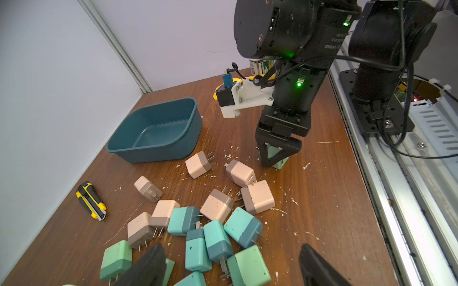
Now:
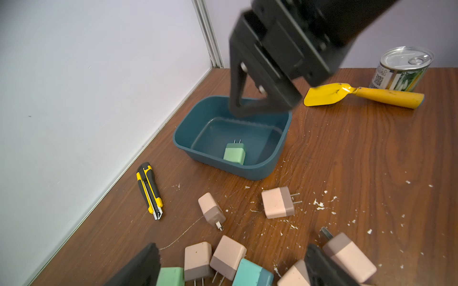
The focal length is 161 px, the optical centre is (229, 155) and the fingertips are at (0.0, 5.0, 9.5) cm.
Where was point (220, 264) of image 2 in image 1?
[156, 219]
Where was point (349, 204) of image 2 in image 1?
[245, 148]
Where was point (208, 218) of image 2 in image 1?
[143, 192]
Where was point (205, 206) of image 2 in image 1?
[140, 186]
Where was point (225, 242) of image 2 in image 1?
[160, 204]
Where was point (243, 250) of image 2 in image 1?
[174, 203]
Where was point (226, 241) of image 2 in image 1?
[161, 203]
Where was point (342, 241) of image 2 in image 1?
[233, 163]
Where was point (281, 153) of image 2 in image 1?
[199, 133]
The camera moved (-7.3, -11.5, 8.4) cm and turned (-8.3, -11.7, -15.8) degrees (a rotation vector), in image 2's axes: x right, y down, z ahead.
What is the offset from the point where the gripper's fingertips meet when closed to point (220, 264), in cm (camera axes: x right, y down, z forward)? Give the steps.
In image 1: (156, 219)
Lens distortion: small
Corrected for the turn = (156, 219) rotated by (8.3, 11.7, 15.8) degrees = (184, 175)
Disparity in y = 175 - 264 = -89 px
Pixels from centre = 175 - 155 = 20 px
Depth = (focal length · move down - pixels from centre · move ahead) / disparity = (161 · (-11.5) - 20 · 8.4) / (-89) = (-1851.5 - 168) / (-89) = -2019.5 / (-89) = 22.7 cm
Right of the camera ≈ -1.3 cm
Down from the camera ≈ 14.3 cm
From the fingertips = (right, down, depth) - fingertips = (-1.3, 14.3, 22.7) - (0.0, 5.0, 9.5) = (-1.3, 9.3, 13.2) cm
Between the fingers? no
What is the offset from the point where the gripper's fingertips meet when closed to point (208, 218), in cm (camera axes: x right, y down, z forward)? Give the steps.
In image 1: (143, 192)
Lens distortion: small
Corrected for the turn = (143, 192) rotated by (8.3, 11.7, 15.8) degrees = (179, 148)
Disparity in y = 148 - 218 = -70 px
Pixels from centre = 148 - 155 = -7 px
Depth = (focal length · move down - pixels from centre · move ahead) / disparity = (161 · (-11.5) - (-7) · 8.4) / (-70) = (-1851.5 - (-58.8)) / (-70) = -1792.7 / (-70) = 25.6 cm
Right of the camera ≈ -3.3 cm
Down from the camera ≈ 9.4 cm
From the fingertips = (right, down, depth) - fingertips = (-3.3, 9.4, 25.6) - (0.0, 5.0, 9.5) = (-3.3, 4.4, 16.1) cm
Between the fingers? no
